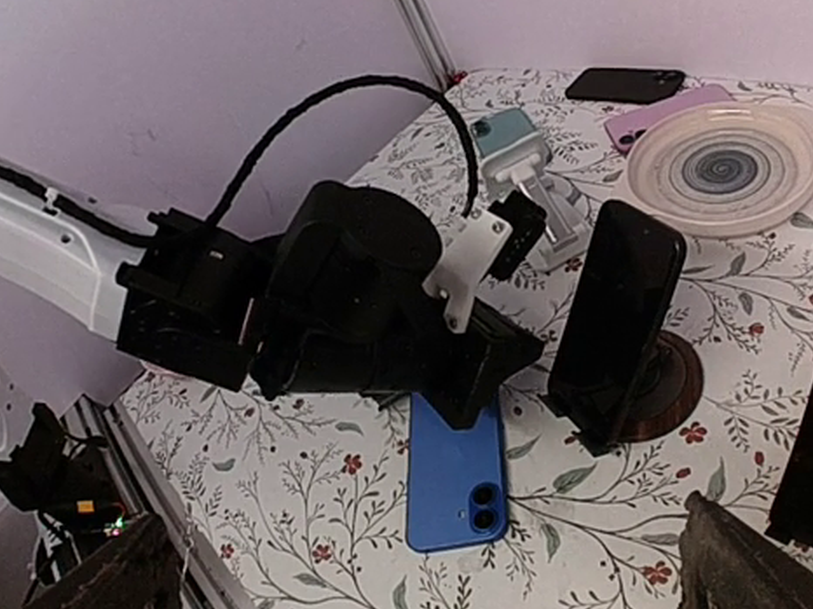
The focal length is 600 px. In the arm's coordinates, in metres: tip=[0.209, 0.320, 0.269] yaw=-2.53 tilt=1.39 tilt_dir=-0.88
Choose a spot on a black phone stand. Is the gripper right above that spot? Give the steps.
Black phone stand: pixel (669, 390)
Going straight down, the gripper lands: below the image
Gap right in the image ≈ 0.069 m
Gap up in the image ≈ 0.192 m
Image right, in the arm's axes = (cos(yaw), sin(yaw)) = (cos(-2.53), sin(-2.53)) = (-0.819, -0.574)
Image up, in the arm's axes = (-sin(yaw), cos(yaw)) = (0.574, -0.819)
Move = gap right × image right + gap up × image up = 0.069 × (-0.819, -0.574) + 0.192 × (0.574, -0.819) = (0.054, -0.197) m
Goal = tip + move = (0.209, 0.320) + (0.054, -0.197) = (0.263, 0.123) m
Distance to move = √(0.054² + (-0.197)²) = 0.204 m
Lined up (within 0.02 m)? 0.204 ≥ 0.02, so no
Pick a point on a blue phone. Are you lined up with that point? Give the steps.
Blue phone: pixel (456, 475)
Going straight down, the gripper lands: below the image
Gap right in the image ≈ -0.087 m
Gap up in the image ≈ 0.176 m
Image right, in the arm's axes = (cos(yaw), sin(yaw)) = (cos(-2.53), sin(-2.53)) = (-0.819, -0.574)
Image up, in the arm's axes = (-sin(yaw), cos(yaw)) = (0.574, -0.819)
Move = gap right × image right + gap up × image up = -0.087 × (-0.819, -0.574) + 0.176 × (0.574, -0.819) = (0.172, -0.094) m
Goal = tip + move = (0.209, 0.320) + (0.172, -0.094) = (0.381, 0.226) m
Distance to move = √(0.172² + (-0.094)²) = 0.196 m
Lined up (within 0.02 m)? 0.196 ≥ 0.02, so no
